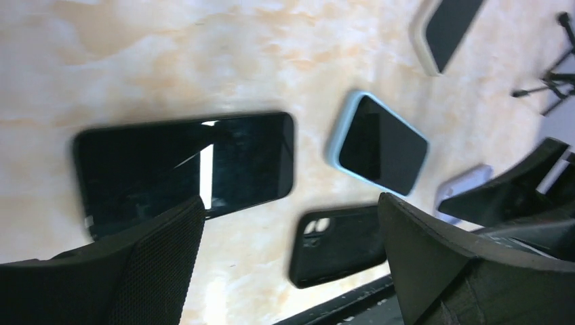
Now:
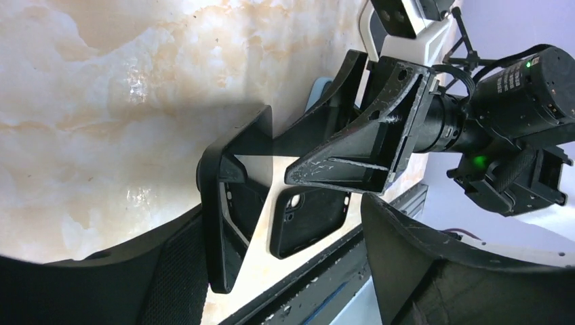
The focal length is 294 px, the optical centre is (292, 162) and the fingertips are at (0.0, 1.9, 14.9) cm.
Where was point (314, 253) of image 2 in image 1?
[348, 288]
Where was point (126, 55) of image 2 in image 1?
[125, 60]
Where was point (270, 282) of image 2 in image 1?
[288, 311]
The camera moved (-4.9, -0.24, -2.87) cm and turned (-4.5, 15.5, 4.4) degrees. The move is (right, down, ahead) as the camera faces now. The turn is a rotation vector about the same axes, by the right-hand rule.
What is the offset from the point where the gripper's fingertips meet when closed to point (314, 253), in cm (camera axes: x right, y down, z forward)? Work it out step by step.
Same point in image 1: (348, 288)
Lens distortion: small
Without the rotation = (348, 288) rotated by (4.5, -15.5, -4.4) degrees = (276, 258)
Shift in x = 276 - 314 = -38 px
Pixels from centre = 276 - 292 = -16 px
Depth = (focal length × move right - pixels from centre × move ahead) / shift = (294 × (-4.9) - (-16) × (-2.87)) / (-38) = (-1440.6 - 45.92) / (-38) = -1486.52 / (-38) = 39.1 cm
Right of the camera = (x - centre x) × depth / focal length = (314 - 292) × 39.1 / 294 = 2.9 cm
Down from the camera = (y - centre y) × depth / focal length = (253 - 162) × 39.1 / 294 = 12.1 cm
Offset = (right, down, depth) - fingertips = (2.9, 12.1, 39.1) - (0.0, 1.9, 14.9) = (2.9, 10.2, 24.2) cm
Would the fingertips close on that exact spot? no
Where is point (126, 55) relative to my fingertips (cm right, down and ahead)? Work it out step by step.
Same point in image 1: (125, 60)
Lens distortion: small
Without the rotation = (125, 60) rotated by (4.5, -15.5, -4.4) degrees = (-24, 25)
Shift in x = -24 - 126 = -150 px
Pixels from centre = -24 - 292 = -316 px
Depth = (focal length × move right - pixels from centre × move ahead) / shift = (294 × (-4.9) - (-316) × (-2.87)) / (-150) = (-1440.6 - 906.92) / (-150) = -2347.52 / (-150) = 15.7 cm
Right of the camera ≈ -9.0 cm
Down from the camera ≈ -5.8 cm
Offset = (right, down, depth) - fingertips = (-9.0, -5.8, 15.7) - (0.0, 1.9, 14.9) = (-9.0, -7.7, 0.8) cm
Would the fingertips close on that exact spot? no
